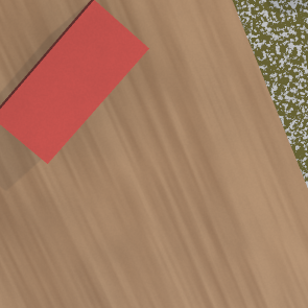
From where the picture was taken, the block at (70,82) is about 0.277 meters away.
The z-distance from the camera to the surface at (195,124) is 0.306 meters.
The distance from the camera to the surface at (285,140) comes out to 0.313 meters.
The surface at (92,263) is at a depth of 0.313 meters.
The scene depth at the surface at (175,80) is 0.301 meters.
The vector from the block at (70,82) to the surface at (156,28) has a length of 0.044 meters.
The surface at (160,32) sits 0.296 meters from the camera.
